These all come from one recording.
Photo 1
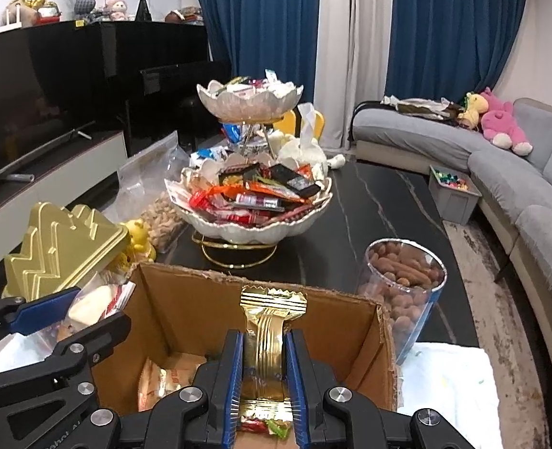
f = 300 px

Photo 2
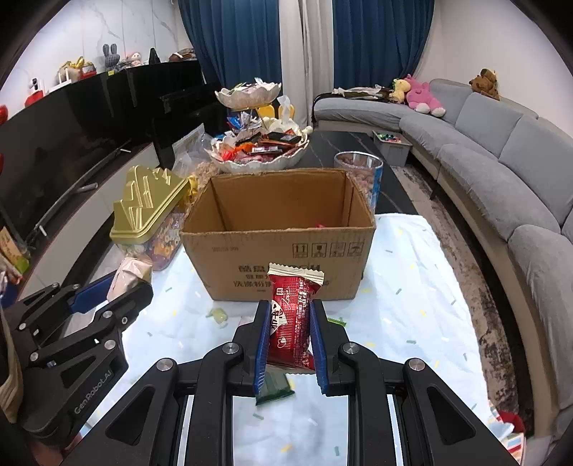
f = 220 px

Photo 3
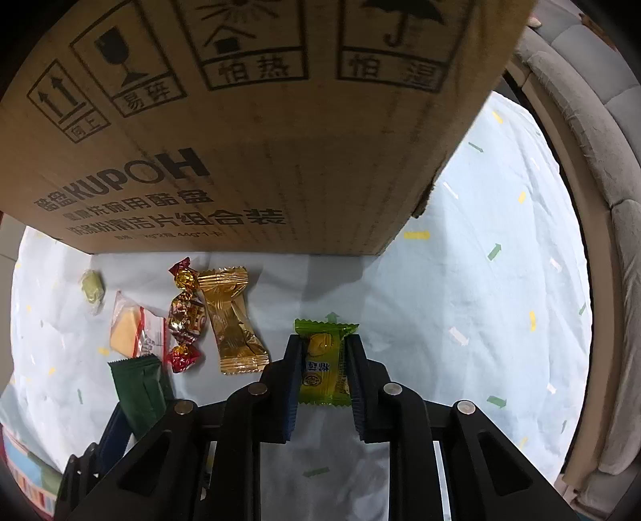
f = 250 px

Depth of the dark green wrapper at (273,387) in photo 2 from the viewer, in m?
0.237 metres
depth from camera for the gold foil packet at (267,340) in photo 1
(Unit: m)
0.113 metres
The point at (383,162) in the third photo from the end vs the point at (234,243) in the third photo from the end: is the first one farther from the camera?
Yes
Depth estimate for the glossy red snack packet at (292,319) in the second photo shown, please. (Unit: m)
0.112 metres
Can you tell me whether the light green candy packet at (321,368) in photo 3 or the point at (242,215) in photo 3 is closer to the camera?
The point at (242,215) in photo 3
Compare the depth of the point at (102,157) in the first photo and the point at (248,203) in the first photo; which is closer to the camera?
The point at (248,203) in the first photo
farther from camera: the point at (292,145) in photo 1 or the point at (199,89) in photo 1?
The point at (292,145) in photo 1
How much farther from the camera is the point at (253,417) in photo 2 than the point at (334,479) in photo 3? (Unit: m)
0.109 metres
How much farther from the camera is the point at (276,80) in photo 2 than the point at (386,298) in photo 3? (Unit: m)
1.809 metres
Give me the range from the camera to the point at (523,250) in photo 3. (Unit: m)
0.134 metres
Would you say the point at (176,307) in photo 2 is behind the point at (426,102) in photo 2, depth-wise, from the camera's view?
No
